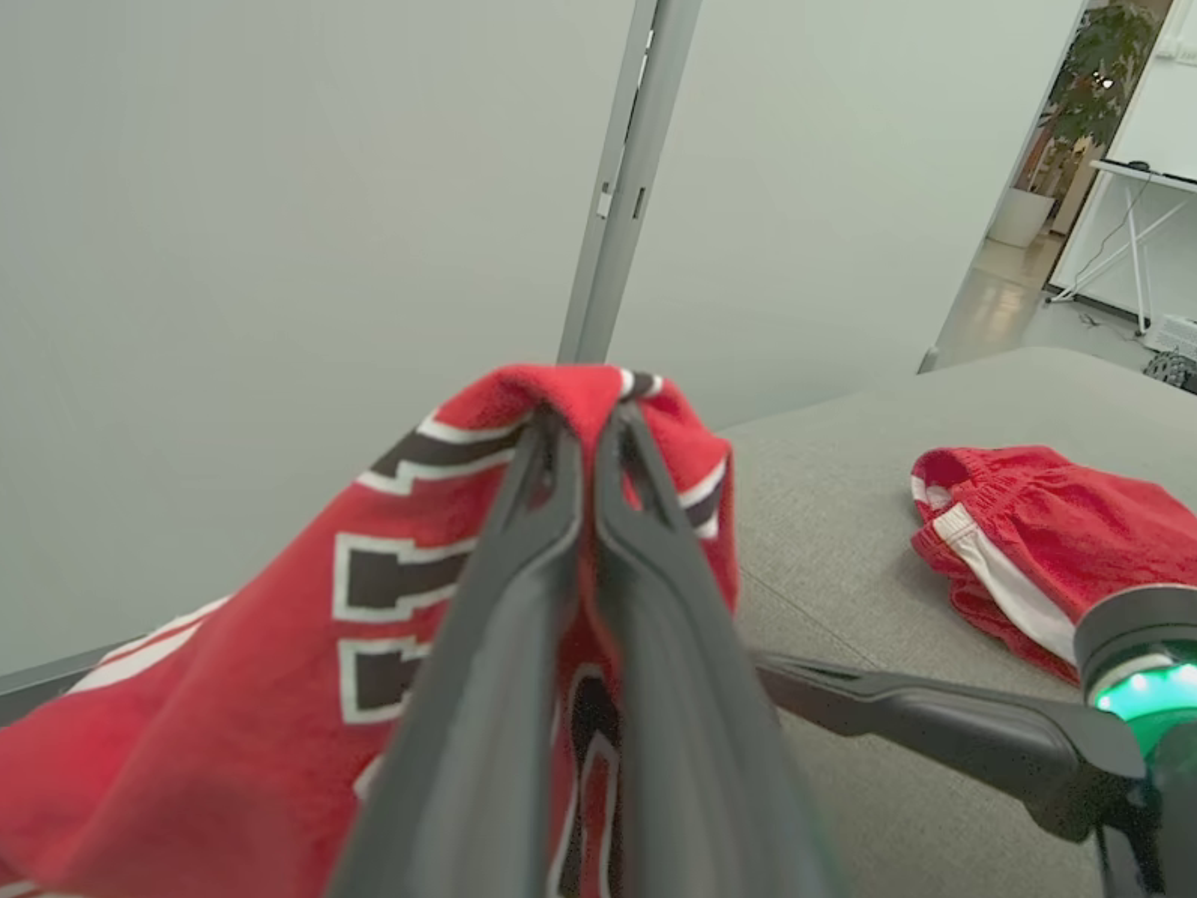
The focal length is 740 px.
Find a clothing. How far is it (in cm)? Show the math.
Location: (1047, 535)
Opposite edges: (1017, 654), (1105, 472)
Size in the image = sqrt((1105 - 1017)**2 + (654 - 472)**2) = 202 px
Physical size ~ 12.0 cm
Distance from the camera = focal length * physical size / size in the image = 740 * 12.0 / 202 = 44.0 cm
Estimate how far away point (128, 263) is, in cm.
50.0
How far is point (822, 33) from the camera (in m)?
0.865
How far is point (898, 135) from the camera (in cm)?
107.5
